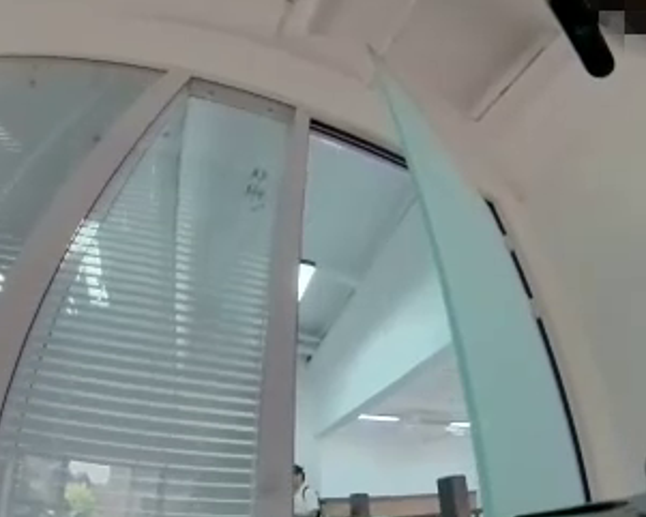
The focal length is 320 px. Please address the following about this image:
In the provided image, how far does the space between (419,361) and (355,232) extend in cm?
149.1

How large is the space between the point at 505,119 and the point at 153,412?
2.596m

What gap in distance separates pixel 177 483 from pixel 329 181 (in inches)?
108.00

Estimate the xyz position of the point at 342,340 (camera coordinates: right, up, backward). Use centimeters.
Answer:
(21.9, -93.7, -368.2)

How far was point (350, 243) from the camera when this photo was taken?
339.9cm

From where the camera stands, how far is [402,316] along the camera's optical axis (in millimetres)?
2734

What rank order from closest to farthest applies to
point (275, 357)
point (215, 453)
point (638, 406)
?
point (215, 453), point (275, 357), point (638, 406)

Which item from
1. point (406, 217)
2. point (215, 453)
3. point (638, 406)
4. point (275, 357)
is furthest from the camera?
point (406, 217)

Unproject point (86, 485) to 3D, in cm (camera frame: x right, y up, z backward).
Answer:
(-32.9, -27.4, -31.2)

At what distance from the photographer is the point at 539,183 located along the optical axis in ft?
5.297

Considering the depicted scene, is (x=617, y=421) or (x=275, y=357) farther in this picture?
(x=617, y=421)

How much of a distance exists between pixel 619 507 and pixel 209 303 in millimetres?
611

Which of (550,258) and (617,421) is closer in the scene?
(617,421)

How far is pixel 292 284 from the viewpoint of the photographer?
657 mm

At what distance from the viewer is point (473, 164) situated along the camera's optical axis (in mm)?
1655

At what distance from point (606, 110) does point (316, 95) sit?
1432 mm

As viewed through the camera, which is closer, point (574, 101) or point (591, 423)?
point (591, 423)

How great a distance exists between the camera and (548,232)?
1.433 m

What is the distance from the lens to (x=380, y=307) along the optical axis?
3.120m

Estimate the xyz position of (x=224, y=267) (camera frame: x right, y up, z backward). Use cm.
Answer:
(-19.3, -1.2, -63.9)

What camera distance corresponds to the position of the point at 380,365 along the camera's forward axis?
2786 mm

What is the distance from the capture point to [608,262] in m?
1.071

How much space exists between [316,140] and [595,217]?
124.1 centimetres
